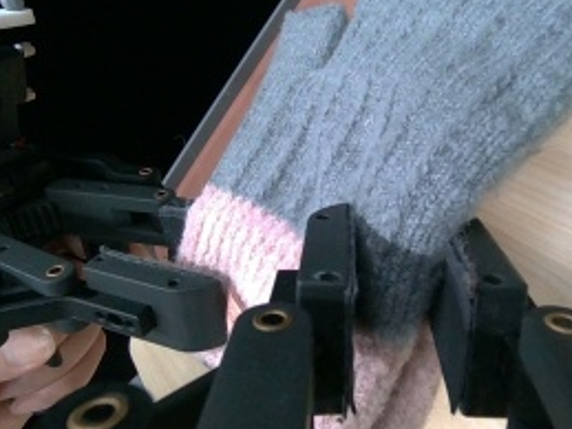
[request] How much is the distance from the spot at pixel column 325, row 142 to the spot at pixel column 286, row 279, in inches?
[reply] 1.8 in
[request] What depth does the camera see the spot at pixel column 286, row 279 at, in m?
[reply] 0.087 m
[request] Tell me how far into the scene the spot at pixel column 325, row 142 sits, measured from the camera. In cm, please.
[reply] 12.0 cm
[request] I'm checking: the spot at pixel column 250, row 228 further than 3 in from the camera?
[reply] yes
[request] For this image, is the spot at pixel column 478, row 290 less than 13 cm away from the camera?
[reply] yes
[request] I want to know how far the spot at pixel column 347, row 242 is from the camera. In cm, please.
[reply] 8.4 cm
